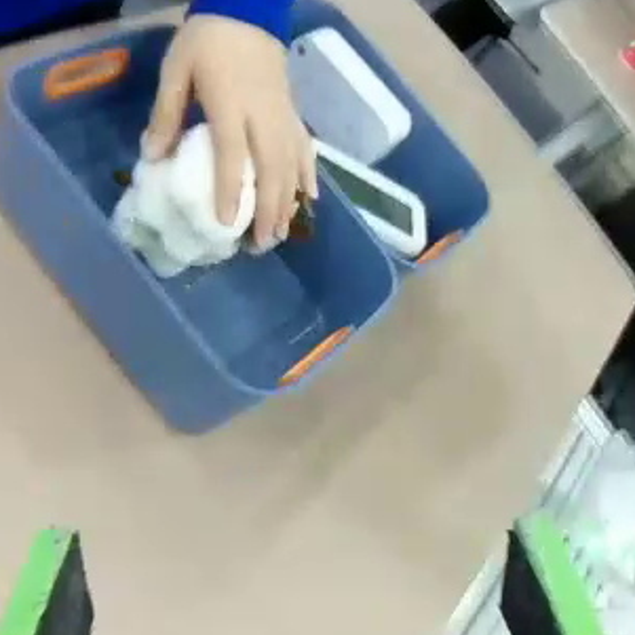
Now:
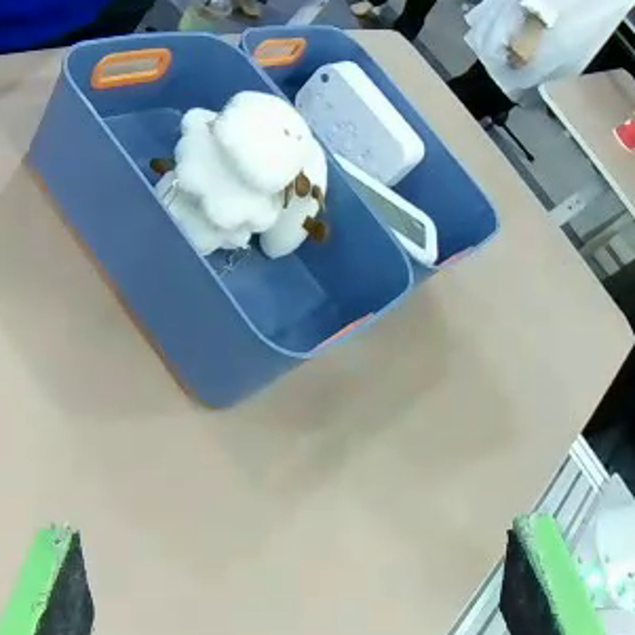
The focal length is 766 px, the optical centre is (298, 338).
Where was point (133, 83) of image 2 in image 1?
[91, 86]
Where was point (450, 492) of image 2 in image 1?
[439, 490]
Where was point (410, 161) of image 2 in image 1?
[394, 139]
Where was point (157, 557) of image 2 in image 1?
[137, 596]
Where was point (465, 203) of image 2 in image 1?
[455, 178]
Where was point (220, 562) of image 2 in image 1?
[201, 593]
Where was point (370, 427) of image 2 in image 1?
[355, 430]
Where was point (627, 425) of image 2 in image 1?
out of view
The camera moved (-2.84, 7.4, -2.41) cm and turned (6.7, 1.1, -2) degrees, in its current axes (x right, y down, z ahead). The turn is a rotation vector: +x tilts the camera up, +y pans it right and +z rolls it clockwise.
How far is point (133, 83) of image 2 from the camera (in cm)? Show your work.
In image 1: (91, 86)
Lens distortion: too large to triangulate
Depth by eye ≈ 59.2 cm
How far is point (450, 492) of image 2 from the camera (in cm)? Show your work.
In image 1: (439, 490)
Lens distortion: small
Corrected for the turn = (439, 490) rotated by (-6.7, -1.1, 2) degrees = (421, 590)
Disparity in y = 590 − 492 = 98 px
Pixels from centre = 590 − 338 = 252 px
Depth = (focal length × move down − pixels from centre × move ahead) / disparity = (766 × 7.4 − 252 × (-2.41)) / 98 = (5668.4 − (-607.32)) / 98 = 6275.72 / 98 = 64.0 cm
